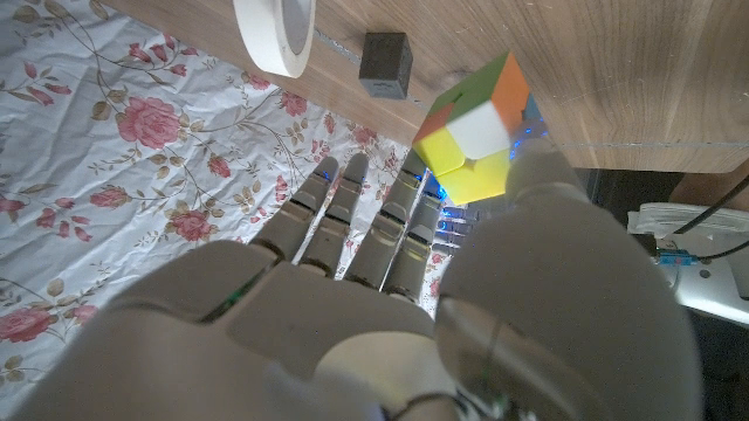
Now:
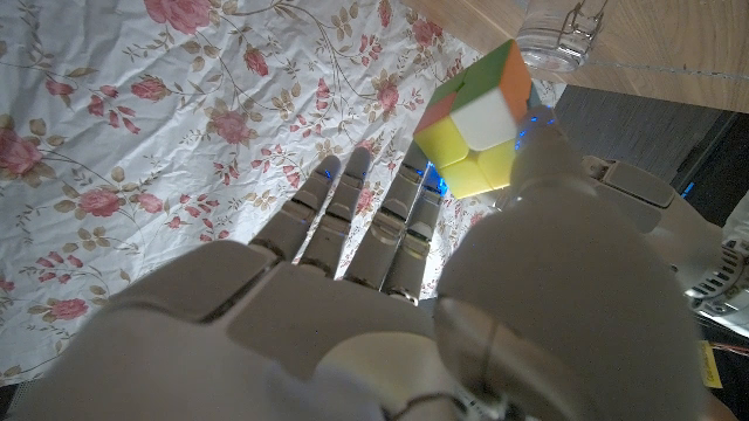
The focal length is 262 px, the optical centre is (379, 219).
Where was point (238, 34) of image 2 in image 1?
[203, 146]
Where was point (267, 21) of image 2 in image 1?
[230, 135]
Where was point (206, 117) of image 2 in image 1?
[165, 218]
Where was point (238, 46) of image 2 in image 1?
[202, 155]
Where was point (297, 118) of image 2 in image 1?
[258, 211]
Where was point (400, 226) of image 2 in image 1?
moved
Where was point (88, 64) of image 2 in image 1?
[47, 180]
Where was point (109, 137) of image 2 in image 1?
[54, 248]
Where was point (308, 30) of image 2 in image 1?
[266, 139]
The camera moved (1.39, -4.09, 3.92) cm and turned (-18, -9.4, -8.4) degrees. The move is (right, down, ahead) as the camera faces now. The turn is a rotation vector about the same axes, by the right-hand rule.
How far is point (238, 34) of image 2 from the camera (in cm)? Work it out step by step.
Match in image 1: (203, 146)
Lens distortion: small, but non-square pixels can throw off triangulation
Estimated depth ≈ 44.0 cm
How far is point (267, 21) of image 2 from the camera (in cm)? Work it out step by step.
Match in image 1: (230, 135)
Lens distortion: small, but non-square pixels can throw off triangulation
Estimated depth ≈ 44.8 cm
